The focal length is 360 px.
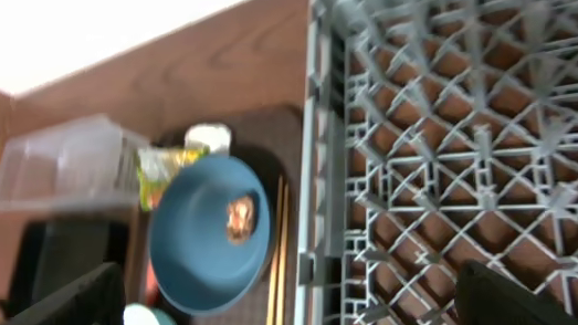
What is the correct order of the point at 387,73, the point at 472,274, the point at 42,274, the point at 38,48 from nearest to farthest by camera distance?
the point at 472,274, the point at 387,73, the point at 42,274, the point at 38,48

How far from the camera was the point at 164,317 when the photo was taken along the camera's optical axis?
49.5 centimetres

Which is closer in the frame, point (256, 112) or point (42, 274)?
point (256, 112)

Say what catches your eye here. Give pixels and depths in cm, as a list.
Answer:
- rack [474,129]: 37.2 cm

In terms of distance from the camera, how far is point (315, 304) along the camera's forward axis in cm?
33.9

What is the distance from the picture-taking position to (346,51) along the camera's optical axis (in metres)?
0.469

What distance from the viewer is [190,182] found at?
52.3 centimetres

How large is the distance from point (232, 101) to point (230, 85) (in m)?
0.031

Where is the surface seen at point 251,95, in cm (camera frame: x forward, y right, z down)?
(55.9, -5.8, -10.4)

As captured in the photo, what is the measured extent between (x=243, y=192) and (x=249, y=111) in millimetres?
131

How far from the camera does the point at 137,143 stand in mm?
611

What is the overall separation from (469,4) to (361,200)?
0.837ft

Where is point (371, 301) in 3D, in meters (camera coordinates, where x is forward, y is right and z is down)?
(0.378, 0.088, 0.147)

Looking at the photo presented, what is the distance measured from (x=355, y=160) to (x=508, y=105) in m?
0.173

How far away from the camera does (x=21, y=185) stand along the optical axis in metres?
0.719

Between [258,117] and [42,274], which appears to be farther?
[42,274]

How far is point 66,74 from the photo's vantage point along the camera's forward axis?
878 mm

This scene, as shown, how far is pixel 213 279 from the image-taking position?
0.495 metres
